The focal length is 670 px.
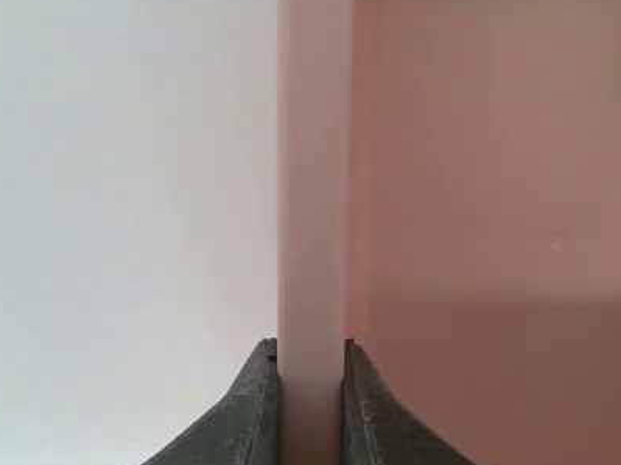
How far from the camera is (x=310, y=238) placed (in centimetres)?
11.3

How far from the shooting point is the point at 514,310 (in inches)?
10.31

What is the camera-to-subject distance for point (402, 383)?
261mm

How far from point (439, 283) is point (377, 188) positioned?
4.4 centimetres

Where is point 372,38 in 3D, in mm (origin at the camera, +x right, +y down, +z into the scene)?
(23, -70, 249)

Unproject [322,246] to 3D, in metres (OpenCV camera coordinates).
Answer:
(0.002, 0.002, 0.114)

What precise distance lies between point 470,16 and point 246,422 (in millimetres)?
200

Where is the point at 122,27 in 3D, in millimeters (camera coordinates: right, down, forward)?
(-69, -75, 251)

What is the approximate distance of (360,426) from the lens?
9.4 cm

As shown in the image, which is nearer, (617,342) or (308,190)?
(308,190)

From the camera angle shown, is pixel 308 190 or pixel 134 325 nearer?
pixel 308 190

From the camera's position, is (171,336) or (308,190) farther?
(171,336)

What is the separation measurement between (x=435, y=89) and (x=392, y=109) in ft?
0.057

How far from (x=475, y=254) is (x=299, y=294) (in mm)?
161

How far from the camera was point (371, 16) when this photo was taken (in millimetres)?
248

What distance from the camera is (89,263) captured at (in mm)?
262

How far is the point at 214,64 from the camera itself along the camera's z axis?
0.832 feet

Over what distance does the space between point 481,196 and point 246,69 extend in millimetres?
101

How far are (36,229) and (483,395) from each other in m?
0.185

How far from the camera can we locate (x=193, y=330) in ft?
0.874

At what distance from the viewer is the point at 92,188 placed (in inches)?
10.17
